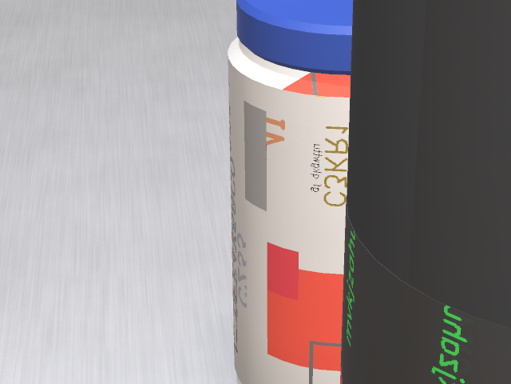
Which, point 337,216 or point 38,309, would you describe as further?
point 38,309

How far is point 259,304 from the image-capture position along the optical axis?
0.38 metres

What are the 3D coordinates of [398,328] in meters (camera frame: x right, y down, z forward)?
(0.024, 0.023, 0.193)

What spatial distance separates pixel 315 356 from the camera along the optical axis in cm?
37.5

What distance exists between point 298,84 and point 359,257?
0.14 metres

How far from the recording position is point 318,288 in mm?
362

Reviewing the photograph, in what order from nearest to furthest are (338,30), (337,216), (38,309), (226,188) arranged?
(338,30), (337,216), (38,309), (226,188)

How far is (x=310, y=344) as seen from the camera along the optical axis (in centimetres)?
37.3

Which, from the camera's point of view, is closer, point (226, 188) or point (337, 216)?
point (337, 216)

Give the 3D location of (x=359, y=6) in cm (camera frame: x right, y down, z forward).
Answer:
(1.7, -3.0, 18.6)

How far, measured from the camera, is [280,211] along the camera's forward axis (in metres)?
0.36

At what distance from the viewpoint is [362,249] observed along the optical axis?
0.20m

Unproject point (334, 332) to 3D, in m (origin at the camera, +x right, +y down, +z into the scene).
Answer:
(0.026, 0.045, 0.369)

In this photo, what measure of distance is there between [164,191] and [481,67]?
1.305ft

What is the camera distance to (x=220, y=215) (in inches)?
20.85

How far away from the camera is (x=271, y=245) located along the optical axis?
36.4cm

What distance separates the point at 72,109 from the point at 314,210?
0.32m

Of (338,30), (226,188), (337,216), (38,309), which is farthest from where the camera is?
(226,188)

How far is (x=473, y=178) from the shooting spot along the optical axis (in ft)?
0.56

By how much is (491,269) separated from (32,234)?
1.208 ft

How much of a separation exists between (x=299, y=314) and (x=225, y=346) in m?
0.07

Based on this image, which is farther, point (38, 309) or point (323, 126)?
point (38, 309)

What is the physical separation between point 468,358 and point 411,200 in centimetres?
2.7
